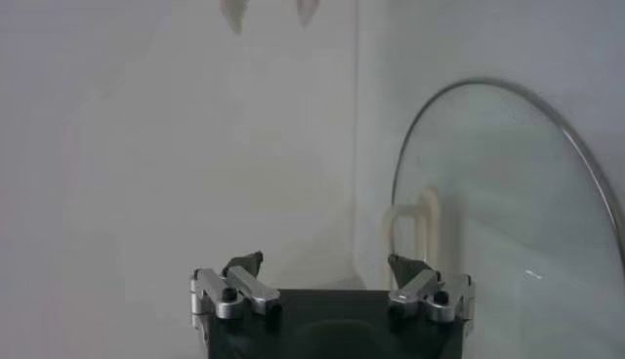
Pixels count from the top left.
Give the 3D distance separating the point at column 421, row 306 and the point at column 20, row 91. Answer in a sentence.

A straight line from the point at column 421, row 306 to the point at column 20, row 91 would be 0.652 m long.

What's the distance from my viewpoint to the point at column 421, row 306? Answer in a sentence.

Looking through the camera, the point at column 421, row 306 is about 0.153 m away.

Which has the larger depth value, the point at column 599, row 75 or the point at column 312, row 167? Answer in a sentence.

In this photo, of the point at column 599, row 75 and the point at column 312, row 167, the more distant one is the point at column 312, row 167.

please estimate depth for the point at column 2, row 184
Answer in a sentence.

In camera coordinates, the point at column 2, row 184 has a depth of 0.529 m.

